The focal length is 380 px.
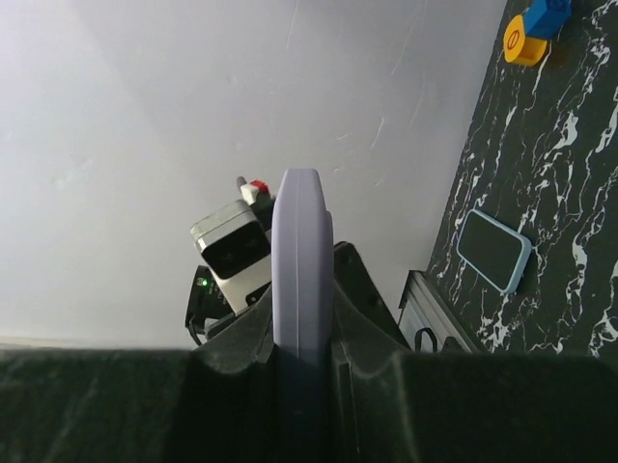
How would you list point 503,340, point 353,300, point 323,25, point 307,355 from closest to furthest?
point 307,355, point 353,300, point 503,340, point 323,25

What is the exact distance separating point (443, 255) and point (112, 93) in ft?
2.128

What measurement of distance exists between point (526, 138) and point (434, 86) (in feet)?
0.759

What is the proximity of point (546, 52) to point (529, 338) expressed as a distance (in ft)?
1.161

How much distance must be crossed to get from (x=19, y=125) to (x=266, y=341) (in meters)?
0.807

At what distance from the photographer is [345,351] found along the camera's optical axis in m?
0.077

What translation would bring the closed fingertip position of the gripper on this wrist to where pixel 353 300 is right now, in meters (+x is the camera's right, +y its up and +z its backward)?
(0.029, -0.021, -0.090)

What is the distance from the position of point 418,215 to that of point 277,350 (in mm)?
711

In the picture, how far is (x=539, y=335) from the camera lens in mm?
420

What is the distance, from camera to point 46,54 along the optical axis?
2.057 feet

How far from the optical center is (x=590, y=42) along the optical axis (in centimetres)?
40.3

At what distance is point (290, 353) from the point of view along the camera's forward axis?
3.23 inches

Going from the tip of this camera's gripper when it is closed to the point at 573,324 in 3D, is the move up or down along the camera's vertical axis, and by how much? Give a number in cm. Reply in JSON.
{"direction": "down", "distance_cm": 7.0}

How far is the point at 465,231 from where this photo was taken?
23.37 inches

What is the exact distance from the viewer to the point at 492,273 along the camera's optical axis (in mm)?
504

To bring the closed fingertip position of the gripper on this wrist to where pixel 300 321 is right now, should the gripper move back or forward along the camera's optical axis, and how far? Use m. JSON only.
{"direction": "back", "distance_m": 0.067}

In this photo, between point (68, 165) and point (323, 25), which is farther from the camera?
point (68, 165)

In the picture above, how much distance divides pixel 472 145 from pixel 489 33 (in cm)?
19.3

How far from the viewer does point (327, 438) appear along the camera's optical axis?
8.4 cm

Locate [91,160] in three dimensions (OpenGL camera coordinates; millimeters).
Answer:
(-405, 139, -695)

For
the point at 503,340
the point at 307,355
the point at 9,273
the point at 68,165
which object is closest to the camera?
the point at 307,355

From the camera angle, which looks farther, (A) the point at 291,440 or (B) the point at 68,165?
(B) the point at 68,165

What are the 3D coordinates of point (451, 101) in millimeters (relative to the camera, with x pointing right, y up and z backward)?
(253, 239, -672)

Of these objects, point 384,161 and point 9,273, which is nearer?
point 384,161

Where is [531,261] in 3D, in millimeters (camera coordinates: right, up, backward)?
(265, -32, -448)

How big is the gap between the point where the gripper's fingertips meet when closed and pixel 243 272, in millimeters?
118

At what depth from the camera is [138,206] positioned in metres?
0.731
